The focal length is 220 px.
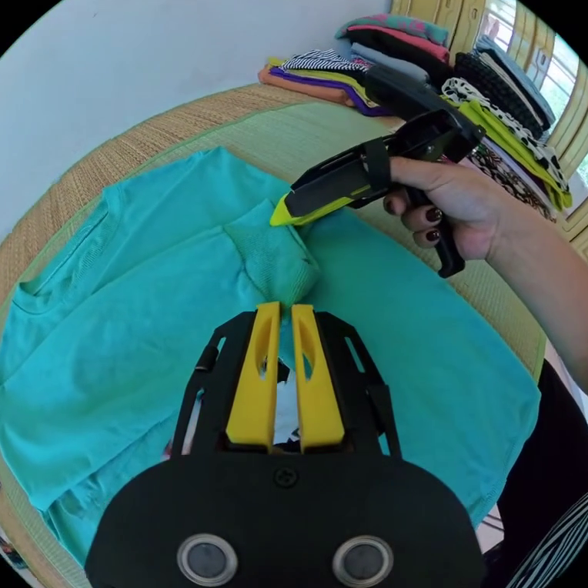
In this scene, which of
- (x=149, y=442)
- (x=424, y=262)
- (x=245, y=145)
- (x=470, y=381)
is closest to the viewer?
(x=149, y=442)

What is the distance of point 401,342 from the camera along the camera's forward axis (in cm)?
26.2

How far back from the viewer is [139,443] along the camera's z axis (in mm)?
177

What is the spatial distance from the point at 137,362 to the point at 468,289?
53.1cm

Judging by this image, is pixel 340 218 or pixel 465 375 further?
pixel 340 218

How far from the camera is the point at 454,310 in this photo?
28.4cm

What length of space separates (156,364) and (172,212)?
9.86 inches

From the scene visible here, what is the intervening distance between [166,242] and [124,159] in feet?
1.379

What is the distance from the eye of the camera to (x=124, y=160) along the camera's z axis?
1.384 ft

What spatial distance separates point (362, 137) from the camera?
1.660 ft

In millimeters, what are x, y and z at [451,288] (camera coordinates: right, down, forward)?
(256, -15, 299)

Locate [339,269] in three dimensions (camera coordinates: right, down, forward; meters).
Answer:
(0.065, -0.035, 0.302)

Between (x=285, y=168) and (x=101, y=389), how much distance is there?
0.497 m

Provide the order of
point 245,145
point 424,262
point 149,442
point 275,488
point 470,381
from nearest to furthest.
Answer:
point 275,488 < point 149,442 < point 470,381 < point 424,262 < point 245,145

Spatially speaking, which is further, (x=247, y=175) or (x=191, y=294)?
(x=247, y=175)

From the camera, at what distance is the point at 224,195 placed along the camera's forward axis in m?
0.353

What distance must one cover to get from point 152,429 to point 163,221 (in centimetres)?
31.4

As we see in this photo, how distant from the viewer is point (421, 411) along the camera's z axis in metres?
0.223

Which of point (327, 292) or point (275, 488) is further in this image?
point (327, 292)

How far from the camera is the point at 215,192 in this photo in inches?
13.95

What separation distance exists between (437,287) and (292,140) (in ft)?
1.525

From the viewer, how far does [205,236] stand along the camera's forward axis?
30.2 cm

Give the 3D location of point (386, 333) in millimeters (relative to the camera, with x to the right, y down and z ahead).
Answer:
(122, 50, 266)
